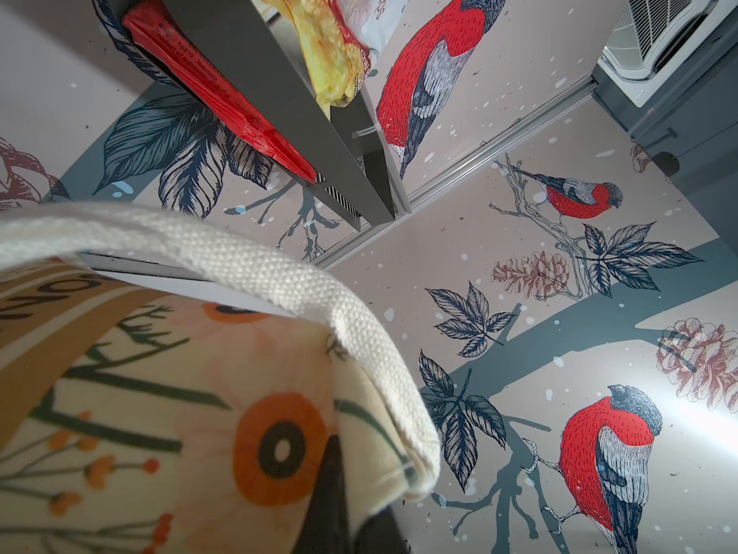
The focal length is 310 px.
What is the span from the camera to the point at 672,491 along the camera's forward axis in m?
0.724

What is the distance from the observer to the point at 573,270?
79.5cm

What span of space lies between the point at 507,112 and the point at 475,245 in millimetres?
309

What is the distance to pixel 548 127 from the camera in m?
0.844

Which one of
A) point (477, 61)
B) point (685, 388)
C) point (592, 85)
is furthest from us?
point (592, 85)

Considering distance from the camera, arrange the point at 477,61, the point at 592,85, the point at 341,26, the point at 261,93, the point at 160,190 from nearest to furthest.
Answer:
1. the point at 261,93
2. the point at 341,26
3. the point at 160,190
4. the point at 477,61
5. the point at 592,85

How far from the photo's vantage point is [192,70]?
0.153 m

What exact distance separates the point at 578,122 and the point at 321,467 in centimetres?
100.8

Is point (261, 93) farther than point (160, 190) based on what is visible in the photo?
No

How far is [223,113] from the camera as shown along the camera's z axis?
18.2 centimetres

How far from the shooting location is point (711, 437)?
70.9 cm

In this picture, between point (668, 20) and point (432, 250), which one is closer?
point (432, 250)

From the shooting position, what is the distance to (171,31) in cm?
13.4

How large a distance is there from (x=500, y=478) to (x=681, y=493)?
0.351 meters

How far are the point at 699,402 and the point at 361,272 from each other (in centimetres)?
79.8

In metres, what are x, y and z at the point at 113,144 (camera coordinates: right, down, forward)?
(-0.291, -0.141, 0.329)

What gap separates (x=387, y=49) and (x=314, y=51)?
0.299m

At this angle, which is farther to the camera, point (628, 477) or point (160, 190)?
point (628, 477)

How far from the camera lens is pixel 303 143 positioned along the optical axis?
23.2 cm

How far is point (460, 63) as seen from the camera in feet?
1.758

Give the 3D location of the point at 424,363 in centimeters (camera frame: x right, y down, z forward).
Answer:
(14.7, 22.1, 87.1)

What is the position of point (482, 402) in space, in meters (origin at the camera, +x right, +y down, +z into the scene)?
(0.286, 0.300, 0.827)

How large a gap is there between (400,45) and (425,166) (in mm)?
374
